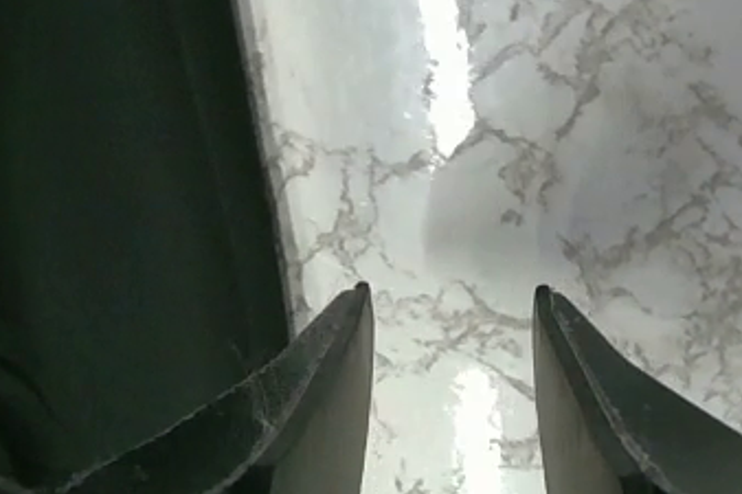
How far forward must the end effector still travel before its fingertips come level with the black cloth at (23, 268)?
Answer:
3.5cm
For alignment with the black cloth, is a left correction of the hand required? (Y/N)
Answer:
Y
